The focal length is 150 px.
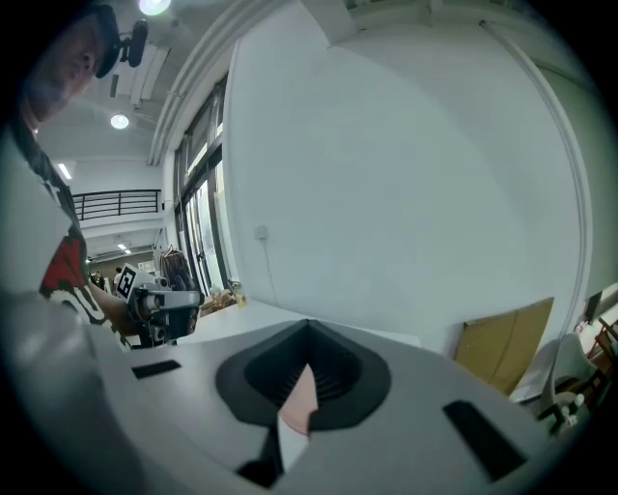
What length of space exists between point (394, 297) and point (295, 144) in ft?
3.044

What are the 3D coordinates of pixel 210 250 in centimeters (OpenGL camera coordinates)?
(-167.8, -4.5, -214.3)

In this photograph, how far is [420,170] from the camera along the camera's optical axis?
45.7 cm

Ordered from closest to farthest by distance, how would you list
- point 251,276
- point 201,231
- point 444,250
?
point 444,250 → point 251,276 → point 201,231

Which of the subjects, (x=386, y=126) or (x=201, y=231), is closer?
(x=386, y=126)

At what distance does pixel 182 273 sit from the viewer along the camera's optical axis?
8.369ft

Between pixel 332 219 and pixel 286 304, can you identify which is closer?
pixel 332 219

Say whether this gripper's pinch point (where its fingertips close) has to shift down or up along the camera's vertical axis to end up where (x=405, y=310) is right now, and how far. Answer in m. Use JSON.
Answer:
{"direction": "down", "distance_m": 0.232}

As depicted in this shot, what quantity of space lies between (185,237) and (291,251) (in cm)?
335.9

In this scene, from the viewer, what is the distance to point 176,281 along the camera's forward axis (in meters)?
2.386

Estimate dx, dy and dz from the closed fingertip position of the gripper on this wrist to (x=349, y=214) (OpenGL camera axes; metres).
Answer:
(0.180, 0.207, -0.531)

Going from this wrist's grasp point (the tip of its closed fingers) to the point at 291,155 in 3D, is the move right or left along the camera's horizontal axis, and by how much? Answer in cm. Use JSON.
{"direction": "left", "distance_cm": 10.4}

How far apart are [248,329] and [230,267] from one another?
4.959 feet

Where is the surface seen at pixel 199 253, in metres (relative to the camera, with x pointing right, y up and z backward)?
(-2.118, -0.106, -2.375)

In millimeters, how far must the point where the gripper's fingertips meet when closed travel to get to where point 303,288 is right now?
752

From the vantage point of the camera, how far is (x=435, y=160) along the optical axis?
41.8 cm

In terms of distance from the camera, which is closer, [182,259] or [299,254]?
[299,254]

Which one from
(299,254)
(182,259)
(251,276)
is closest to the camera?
(299,254)

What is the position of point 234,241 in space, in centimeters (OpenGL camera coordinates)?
(-61.8, 5.6, -109.4)

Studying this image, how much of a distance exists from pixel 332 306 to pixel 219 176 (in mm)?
2256

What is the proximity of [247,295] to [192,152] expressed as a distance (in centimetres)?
385.8

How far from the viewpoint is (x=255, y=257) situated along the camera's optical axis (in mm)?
1015

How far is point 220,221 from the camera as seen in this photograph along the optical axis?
6.177ft

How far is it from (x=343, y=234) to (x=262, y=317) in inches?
26.09

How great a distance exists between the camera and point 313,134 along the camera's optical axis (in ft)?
2.131

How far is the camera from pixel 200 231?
7.419ft

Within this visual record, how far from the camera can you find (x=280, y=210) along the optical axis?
83.3 centimetres
